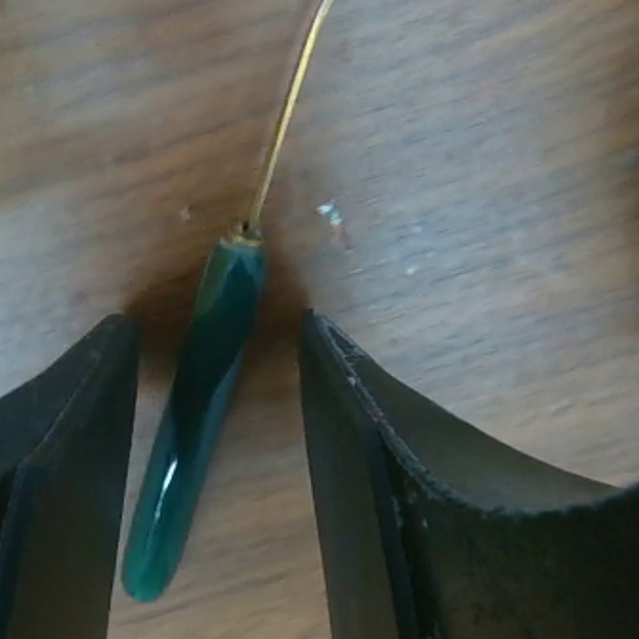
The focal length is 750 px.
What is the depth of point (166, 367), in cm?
15.7
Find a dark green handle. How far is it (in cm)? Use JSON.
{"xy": [227, 300], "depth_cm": 14.2}
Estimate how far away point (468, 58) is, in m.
0.142
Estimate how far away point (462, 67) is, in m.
0.142
